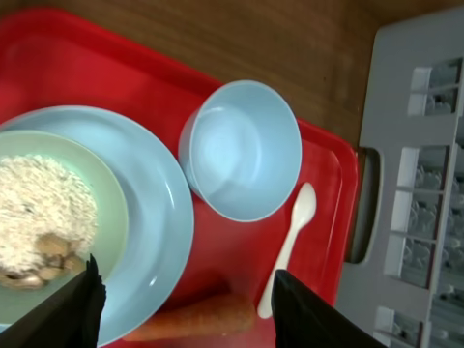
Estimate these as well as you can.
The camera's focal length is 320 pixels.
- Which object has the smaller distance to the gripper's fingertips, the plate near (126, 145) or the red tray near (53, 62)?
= plate
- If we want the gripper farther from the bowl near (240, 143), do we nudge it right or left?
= left
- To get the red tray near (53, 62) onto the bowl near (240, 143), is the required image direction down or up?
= down
